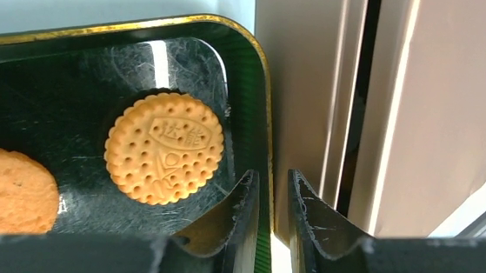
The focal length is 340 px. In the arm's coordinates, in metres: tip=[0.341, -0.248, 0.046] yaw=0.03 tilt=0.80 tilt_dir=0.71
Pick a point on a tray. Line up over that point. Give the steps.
Tray: pixel (65, 82)
Spot straight below the gripper: (236, 154)
Error right in the image ≈ -0.065 m
Error up in the image ≈ 0.047 m
Image right, in the arm's axes = (cos(yaw), sin(yaw)) = (cos(0.03), sin(0.03)) = (1.000, 0.030)
Image up, in the arm's axes = (-sin(yaw), cos(yaw)) = (-0.030, 1.000)
Move = error right × image right + error up × image up = -0.065 × (1.000, 0.030) + 0.047 × (-0.030, 1.000) = (-0.066, 0.045) m
New position = tip + move = (0.341, -0.248) + (-0.066, 0.045) = (0.275, -0.203) m
Length of the move = √((-0.066)² + 0.045²) = 0.080 m
Lined up before the move (within 0.02 m)? 0.080 ≥ 0.02, so no
